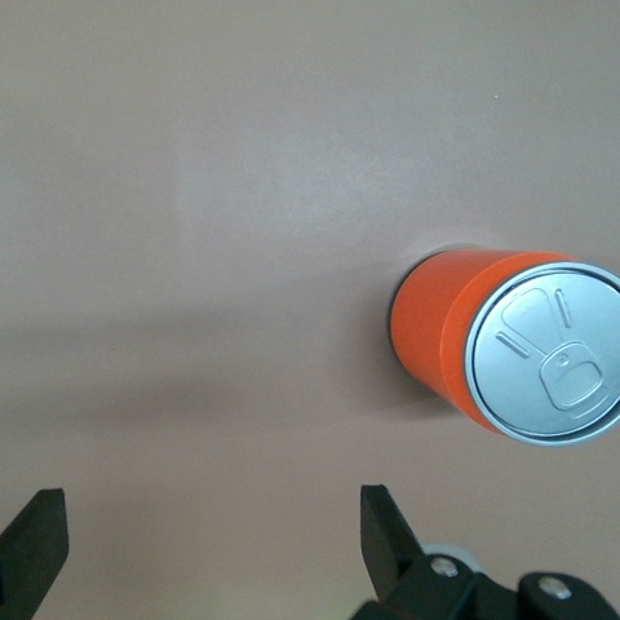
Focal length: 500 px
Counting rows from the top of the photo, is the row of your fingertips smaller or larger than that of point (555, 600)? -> The row number is smaller for the fingertips.
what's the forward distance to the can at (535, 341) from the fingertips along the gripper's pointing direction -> 272 mm in the pointing direction.
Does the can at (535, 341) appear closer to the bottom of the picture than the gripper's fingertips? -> No.
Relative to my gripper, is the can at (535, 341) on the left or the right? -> Confirmed: right.
